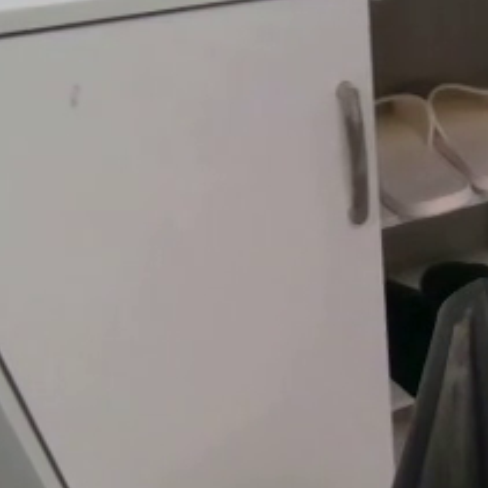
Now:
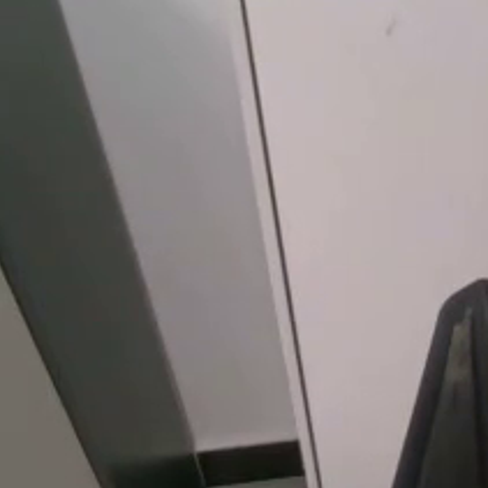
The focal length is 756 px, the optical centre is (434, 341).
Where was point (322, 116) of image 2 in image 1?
[13, 209]
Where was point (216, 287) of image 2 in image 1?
out of view
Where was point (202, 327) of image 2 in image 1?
out of view
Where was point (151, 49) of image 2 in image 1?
out of view
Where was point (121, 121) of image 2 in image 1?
out of view
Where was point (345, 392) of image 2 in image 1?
out of view
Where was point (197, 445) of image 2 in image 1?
out of view
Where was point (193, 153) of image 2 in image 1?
out of view
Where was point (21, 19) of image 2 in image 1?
out of view
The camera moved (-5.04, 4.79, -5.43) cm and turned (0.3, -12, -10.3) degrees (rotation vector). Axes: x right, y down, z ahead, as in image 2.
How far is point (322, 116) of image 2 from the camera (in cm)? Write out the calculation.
In image 1: (13, 209)
Lens distortion: small
With the camera's turn undone = (13, 209) rotated by (-0.3, 12, 10.3) degrees = (227, 170)
Parallax in x = 227 - 322 = -95 px
Pixels from centre = 227 - 434 = -207 px
Depth = (focal length * move right - pixels from centre * move ahead) / parallax = (756 * (-5.04) - (-207) * (-5.43)) / (-95) = (-3810.24 - 1124.01) / (-95) = -4934.25 / (-95) = 51.9 cm
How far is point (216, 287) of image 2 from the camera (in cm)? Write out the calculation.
In image 1: out of view, so can't triangulate
Estimated depth ≈ 90.5 cm
